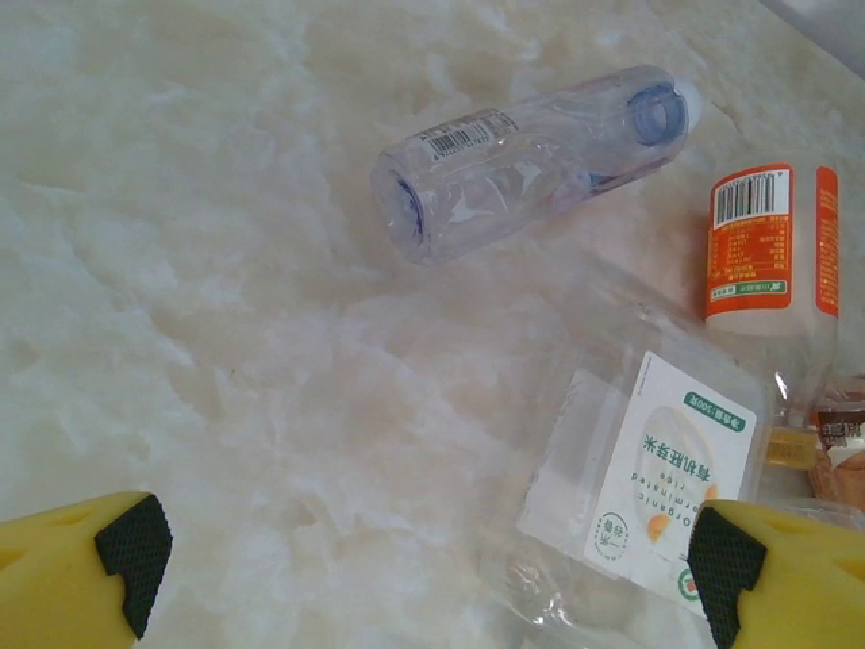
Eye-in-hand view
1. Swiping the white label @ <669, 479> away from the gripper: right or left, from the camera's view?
Right.
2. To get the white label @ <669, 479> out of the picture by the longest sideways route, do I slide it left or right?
Left.
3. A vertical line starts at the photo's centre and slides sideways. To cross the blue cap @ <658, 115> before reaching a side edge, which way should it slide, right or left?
Right.
